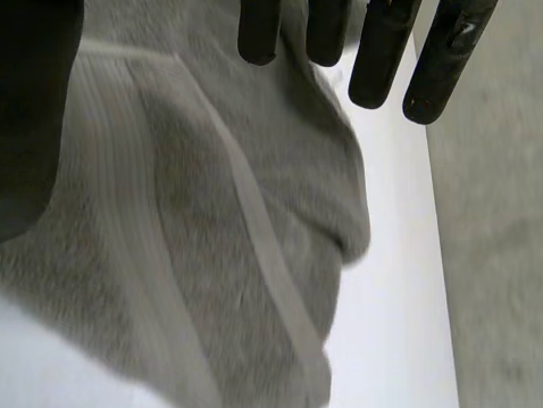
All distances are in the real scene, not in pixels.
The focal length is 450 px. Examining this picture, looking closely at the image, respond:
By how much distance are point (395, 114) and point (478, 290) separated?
0.283 m

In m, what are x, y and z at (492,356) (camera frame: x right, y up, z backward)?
(0.297, -0.205, -0.619)

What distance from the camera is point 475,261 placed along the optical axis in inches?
26.39

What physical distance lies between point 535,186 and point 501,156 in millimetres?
70

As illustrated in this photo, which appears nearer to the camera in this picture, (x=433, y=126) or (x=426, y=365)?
(x=426, y=365)

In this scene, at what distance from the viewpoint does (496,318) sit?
2.068 feet

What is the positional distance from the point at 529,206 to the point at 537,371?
0.221 meters

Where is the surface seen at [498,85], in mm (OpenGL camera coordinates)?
(366, 192, -731)

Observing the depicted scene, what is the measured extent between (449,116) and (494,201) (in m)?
0.172

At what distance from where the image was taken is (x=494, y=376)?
0.610 m

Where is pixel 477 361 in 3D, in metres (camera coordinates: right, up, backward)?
(0.281, -0.216, -0.628)

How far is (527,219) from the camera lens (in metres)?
0.644

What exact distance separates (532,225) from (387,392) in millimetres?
343

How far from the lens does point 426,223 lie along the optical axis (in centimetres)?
67.7

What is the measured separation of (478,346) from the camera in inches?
24.94

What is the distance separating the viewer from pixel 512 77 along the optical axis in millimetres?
721

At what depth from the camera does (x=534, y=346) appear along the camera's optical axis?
595 mm

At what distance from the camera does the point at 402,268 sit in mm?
564

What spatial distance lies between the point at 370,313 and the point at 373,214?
0.385 ft
